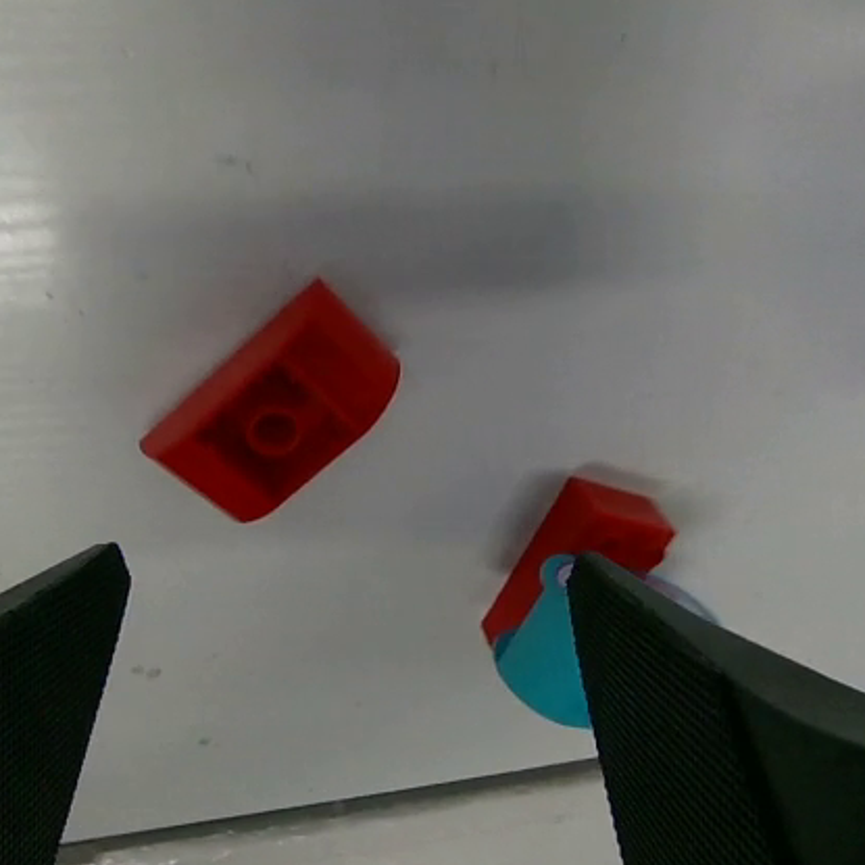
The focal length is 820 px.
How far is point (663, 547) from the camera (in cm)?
24.8
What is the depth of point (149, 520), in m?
0.23
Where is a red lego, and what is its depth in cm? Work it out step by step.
Pixel: (311, 380)
Endpoints: (195, 489), (366, 330)
Span in pixels = √((366 - 195)² + (489 - 330)²) = 233 px
Real span ≈ 5.8 cm
Distance from the camera = focal length · real span / span in pixels = 820 · 5.8 / 233 = 20.4 cm
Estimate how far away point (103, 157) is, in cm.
17.6
